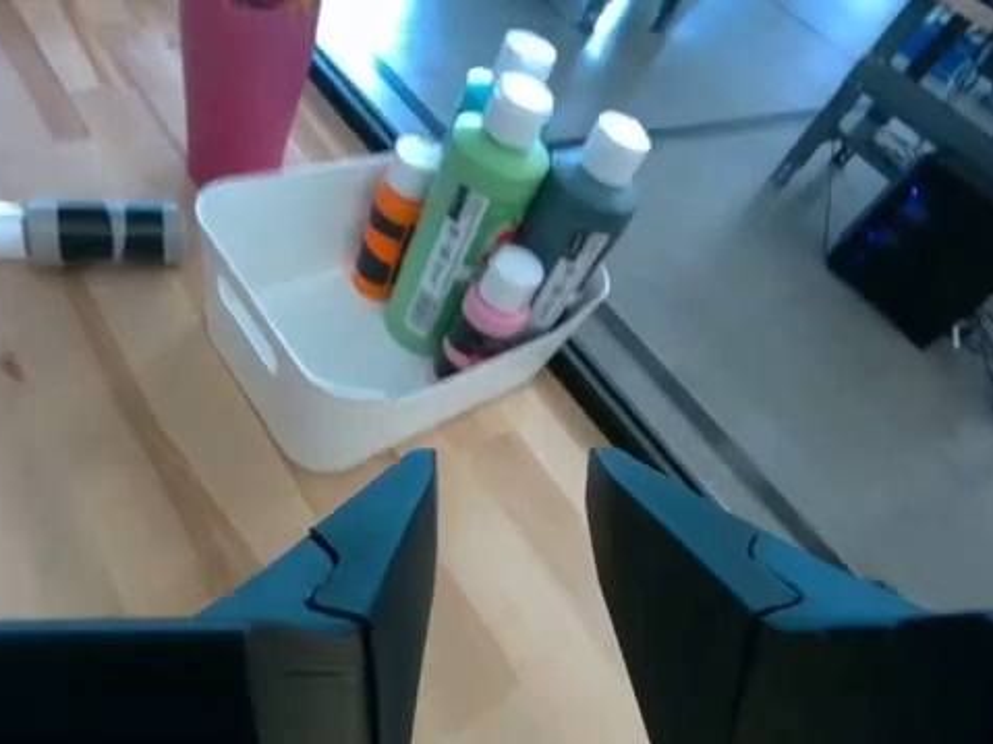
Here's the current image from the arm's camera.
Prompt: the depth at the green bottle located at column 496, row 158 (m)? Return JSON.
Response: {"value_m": 0.309}

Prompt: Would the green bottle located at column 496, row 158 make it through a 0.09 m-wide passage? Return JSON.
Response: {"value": true}

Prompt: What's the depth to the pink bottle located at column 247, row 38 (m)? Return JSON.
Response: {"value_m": 0.354}

